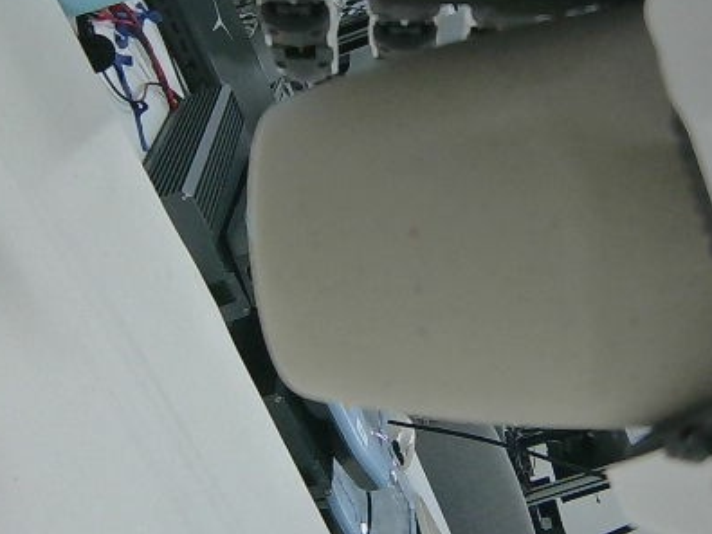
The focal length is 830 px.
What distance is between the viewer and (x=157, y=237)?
0.499 meters

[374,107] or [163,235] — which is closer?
[374,107]

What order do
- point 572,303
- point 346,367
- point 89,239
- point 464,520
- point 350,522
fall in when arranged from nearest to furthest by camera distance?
point 572,303
point 346,367
point 89,239
point 350,522
point 464,520

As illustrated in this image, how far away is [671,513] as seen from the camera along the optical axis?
0.105 m

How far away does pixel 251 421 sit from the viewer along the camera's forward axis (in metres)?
0.549

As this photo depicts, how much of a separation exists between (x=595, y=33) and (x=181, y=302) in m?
0.422

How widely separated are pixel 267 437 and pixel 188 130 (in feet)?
0.986

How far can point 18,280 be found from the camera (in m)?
0.357

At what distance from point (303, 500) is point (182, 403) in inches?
6.64

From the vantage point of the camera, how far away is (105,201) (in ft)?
1.477

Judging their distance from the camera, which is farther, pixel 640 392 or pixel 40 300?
pixel 40 300

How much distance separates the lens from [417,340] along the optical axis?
11.2 cm

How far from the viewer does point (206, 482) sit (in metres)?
0.462

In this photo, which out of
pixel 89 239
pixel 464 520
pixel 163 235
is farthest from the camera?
pixel 464 520

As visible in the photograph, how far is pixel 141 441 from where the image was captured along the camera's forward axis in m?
0.411

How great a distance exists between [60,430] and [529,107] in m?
0.300

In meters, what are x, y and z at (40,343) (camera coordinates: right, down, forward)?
(-0.130, 0.031, 0.357)

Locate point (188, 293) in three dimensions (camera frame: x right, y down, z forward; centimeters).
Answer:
(-10.1, 1.6, 51.7)

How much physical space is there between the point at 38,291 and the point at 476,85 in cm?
30.2

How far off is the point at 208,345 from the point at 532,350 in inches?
17.00

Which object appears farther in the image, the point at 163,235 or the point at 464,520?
the point at 464,520

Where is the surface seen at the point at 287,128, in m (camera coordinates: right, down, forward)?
(-0.010, -0.021, 0.124)

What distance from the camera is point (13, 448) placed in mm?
322
